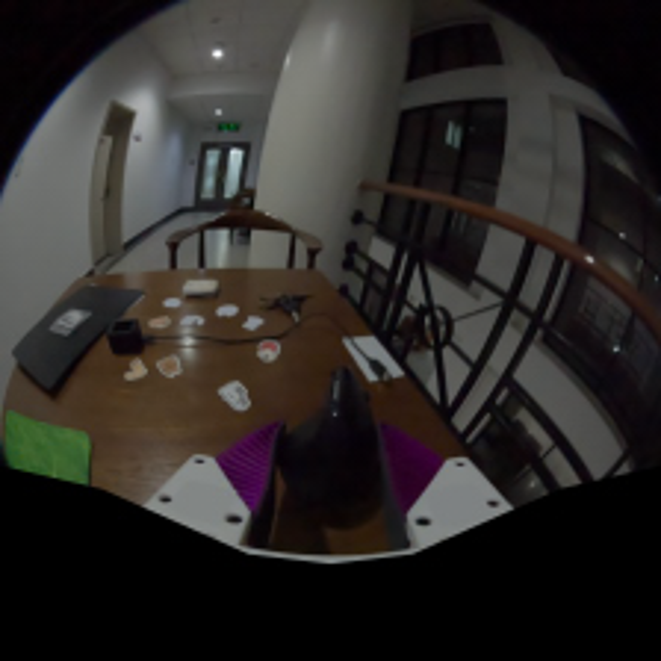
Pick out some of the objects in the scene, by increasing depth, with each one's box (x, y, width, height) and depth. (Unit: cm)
1. paper sticker: [124, 360, 24, 21]; 25.7 cm
2. paper sticker: [218, 381, 33, 29]; 27.2 cm
3. paper sticker: [156, 354, 27, 24]; 27.9 cm
4. paper sticker: [148, 316, 23, 14]; 35.0 cm
5. paper sticker: [257, 339, 23, 24]; 35.5 cm
6. paper sticker: [242, 316, 21, 14]; 40.5 cm
7. wooden chair: [165, 210, 157, 59]; 113.4 cm
8. wooden chair: [227, 189, 30, 21]; 395.4 cm

